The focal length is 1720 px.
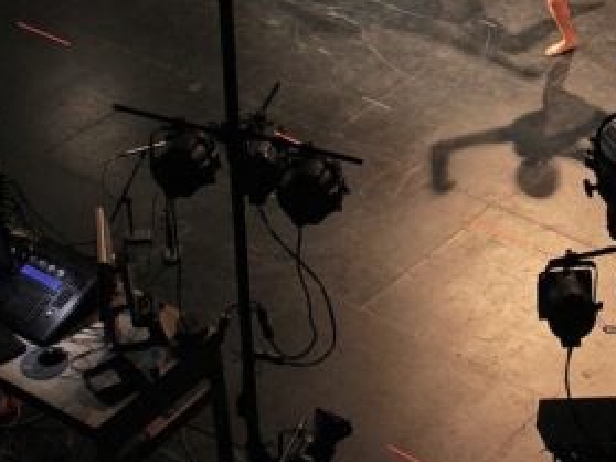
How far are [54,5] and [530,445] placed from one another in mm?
4623

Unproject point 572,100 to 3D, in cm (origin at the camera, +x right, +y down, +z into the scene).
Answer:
(141, -69, 908)

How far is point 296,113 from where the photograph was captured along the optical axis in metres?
9.07

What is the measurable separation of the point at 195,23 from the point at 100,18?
0.56 metres

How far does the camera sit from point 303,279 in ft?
25.6

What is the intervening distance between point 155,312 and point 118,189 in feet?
7.95

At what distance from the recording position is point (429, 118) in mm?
8983

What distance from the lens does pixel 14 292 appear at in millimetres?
6354

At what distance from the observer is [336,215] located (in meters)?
8.26

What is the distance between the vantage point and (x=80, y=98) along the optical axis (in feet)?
30.6

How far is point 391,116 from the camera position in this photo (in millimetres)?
9026

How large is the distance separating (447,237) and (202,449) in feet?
5.74

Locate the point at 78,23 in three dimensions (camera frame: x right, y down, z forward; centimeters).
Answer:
(-132, -120, 1003)

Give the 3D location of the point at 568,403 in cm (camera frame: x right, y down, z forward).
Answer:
(89, 59, 586)

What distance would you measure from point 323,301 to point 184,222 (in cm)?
94

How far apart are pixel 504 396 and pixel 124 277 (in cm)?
180

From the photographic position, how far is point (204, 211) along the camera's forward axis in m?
8.36

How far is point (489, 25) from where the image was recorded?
9.80 meters
